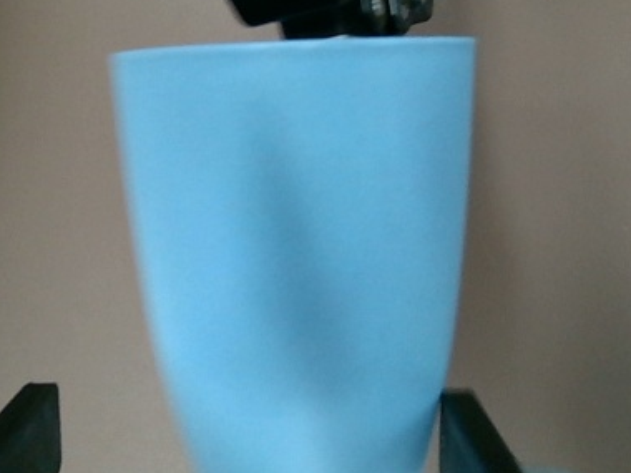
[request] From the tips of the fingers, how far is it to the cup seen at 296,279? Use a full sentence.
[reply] From the end effector fingertips to the cup seen at 296,279 it is 4.4 cm.
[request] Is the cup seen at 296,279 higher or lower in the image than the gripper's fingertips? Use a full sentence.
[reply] The cup seen at 296,279 is higher in the image.
